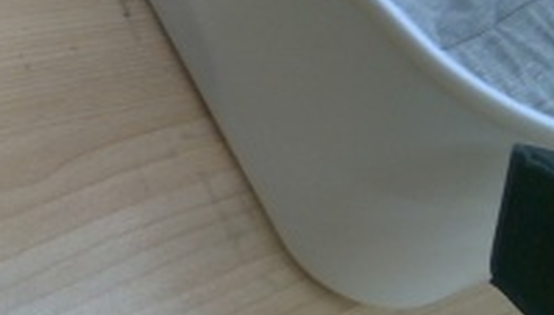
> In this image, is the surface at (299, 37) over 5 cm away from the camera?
yes
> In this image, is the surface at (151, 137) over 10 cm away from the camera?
yes
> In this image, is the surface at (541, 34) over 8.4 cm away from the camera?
yes
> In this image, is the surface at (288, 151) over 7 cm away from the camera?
yes
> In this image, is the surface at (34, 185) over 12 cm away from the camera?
yes
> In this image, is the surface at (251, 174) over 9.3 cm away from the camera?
yes
